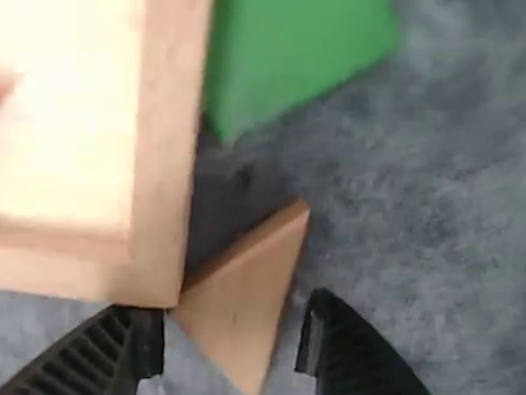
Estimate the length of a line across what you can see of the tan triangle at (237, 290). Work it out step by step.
Actual size ≈ 2.0 cm
Edges: (190, 277), (284, 303)
Size in the image = √((284 - 190)² + (303 - 277)²) = 98 px
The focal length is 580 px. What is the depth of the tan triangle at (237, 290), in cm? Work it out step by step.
Distance from the camera = focal length × actual size / size in the image = 580 × 2.0 / 98 = 11.8 cm
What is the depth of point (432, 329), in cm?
13.0
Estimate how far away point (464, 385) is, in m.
0.14
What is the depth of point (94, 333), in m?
0.11
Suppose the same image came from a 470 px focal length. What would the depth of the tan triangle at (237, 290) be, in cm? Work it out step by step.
Distance from the camera = focal length × actual size / size in the image = 470 × 2.0 / 98 = 9.6 cm
